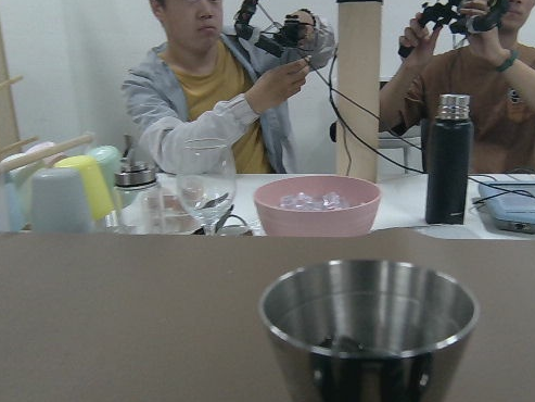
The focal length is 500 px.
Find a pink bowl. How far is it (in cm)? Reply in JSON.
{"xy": [349, 222], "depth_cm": 69.6}
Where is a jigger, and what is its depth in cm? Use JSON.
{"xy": [369, 396], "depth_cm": 17.3}
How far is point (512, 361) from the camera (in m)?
0.347
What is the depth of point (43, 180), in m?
0.633
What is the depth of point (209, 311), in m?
0.419
